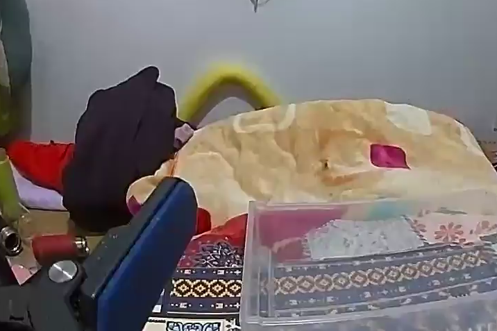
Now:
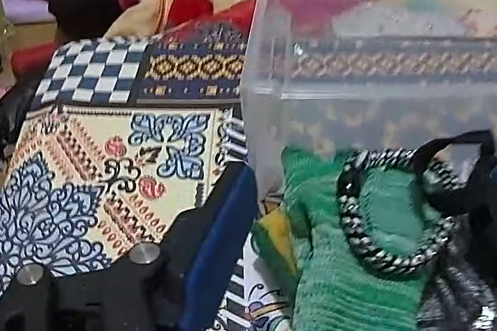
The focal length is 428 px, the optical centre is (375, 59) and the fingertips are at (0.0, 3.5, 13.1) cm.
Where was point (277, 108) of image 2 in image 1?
[263, 329]
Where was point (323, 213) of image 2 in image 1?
out of view
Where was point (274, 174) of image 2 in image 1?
out of view
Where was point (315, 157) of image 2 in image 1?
out of view
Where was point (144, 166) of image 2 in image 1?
out of view
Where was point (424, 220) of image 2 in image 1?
out of view
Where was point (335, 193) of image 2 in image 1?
out of view
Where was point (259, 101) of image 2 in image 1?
[251, 326]
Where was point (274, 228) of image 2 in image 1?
out of view
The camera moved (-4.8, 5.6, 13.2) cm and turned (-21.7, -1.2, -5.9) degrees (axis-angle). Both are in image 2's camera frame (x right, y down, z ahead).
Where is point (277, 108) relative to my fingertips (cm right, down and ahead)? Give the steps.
Same point in image 1: (263, 329)
Lens distortion: too large to triangulate
Depth by eye ≈ 16.8 cm
Right of the camera = (x - centre x) × depth / focal length = (277 - 375) × 16.8 / 428 = -3.8 cm
Down from the camera = (y - centre y) × depth / focal length = (108 - 59) × 16.8 / 428 = 1.9 cm
Offset = (right, down, depth) - fingertips = (-3.8, 1.9, 16.8) - (0.0, 3.5, 13.1) = (-3.8, -1.6, 3.7) cm
Is that point where the fingertips would close? no
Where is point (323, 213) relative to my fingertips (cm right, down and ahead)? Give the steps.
Same point in image 1: out of view, so can't triangulate
Depth by eye ≈ 13.9 cm
Right of the camera ≈ -1.8 cm
Down from the camera ≈ 5.3 cm
Offset = (right, down, depth) - fingertips = (-1.8, 5.3, 13.9) - (0.0, 3.5, 13.1) = (-1.8, 1.8, 0.8) cm
Is that point where the fingertips would close? no
